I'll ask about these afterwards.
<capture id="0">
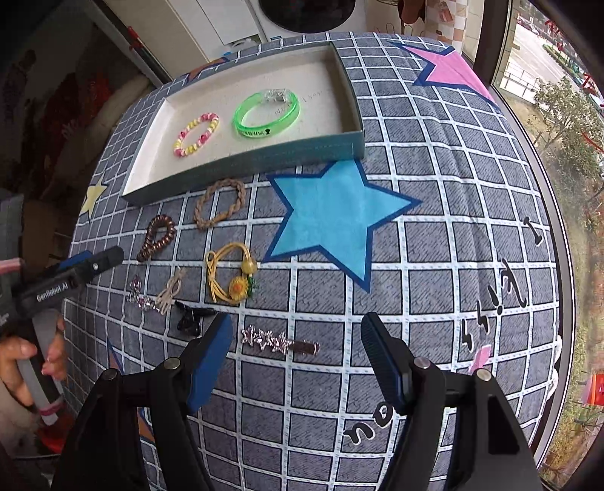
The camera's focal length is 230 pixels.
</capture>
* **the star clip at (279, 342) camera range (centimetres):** 17.1
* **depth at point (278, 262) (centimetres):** 18.8
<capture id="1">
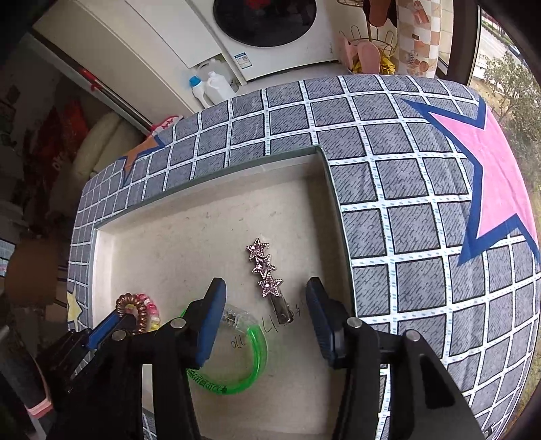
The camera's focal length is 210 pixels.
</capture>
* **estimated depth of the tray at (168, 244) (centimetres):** 18.9
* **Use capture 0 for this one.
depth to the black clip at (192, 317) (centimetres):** 17.9
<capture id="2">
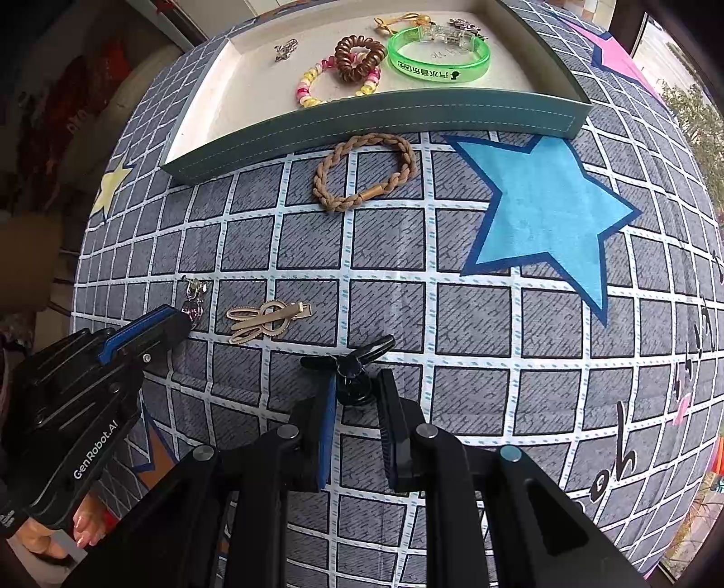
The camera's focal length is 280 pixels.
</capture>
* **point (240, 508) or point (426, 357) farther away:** point (426, 357)
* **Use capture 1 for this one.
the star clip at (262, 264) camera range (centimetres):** 14.7
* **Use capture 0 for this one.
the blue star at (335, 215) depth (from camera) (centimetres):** 18.6
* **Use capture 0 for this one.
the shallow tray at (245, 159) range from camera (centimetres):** 19.1
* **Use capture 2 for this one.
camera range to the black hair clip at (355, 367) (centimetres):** 12.0
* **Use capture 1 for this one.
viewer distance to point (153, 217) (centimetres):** 20.0
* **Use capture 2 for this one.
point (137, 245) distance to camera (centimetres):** 19.5
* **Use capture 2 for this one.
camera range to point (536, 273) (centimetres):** 11.6
